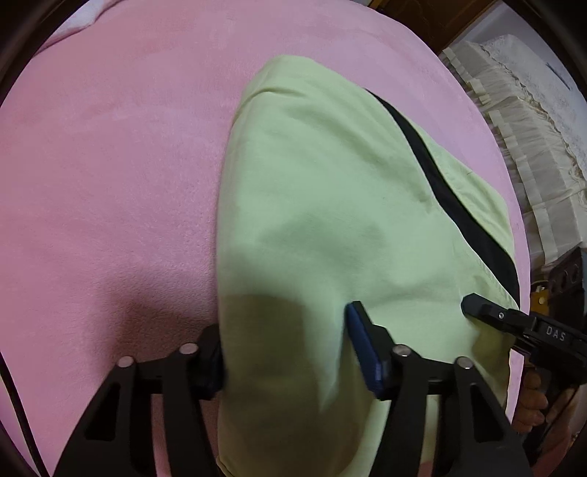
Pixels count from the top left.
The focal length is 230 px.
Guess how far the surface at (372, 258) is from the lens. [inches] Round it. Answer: 5 in
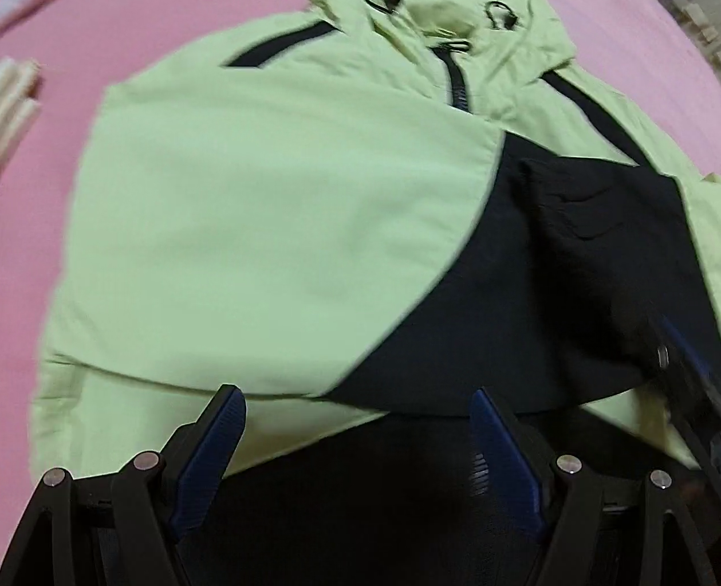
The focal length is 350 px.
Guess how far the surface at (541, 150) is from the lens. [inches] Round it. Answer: 8 in
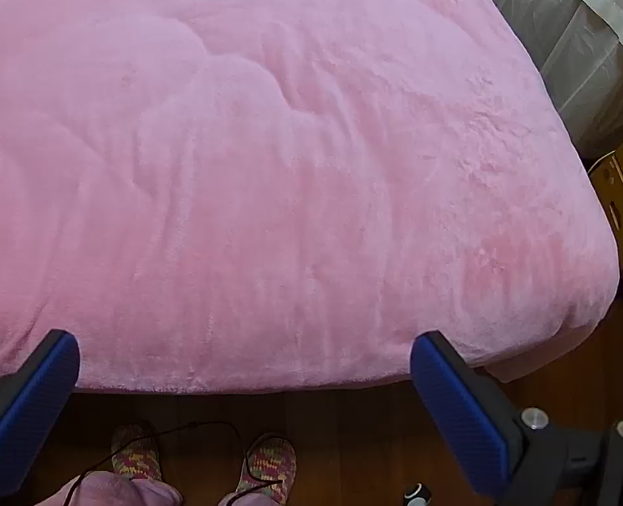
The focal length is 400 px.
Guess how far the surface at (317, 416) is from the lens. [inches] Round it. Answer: 34 in
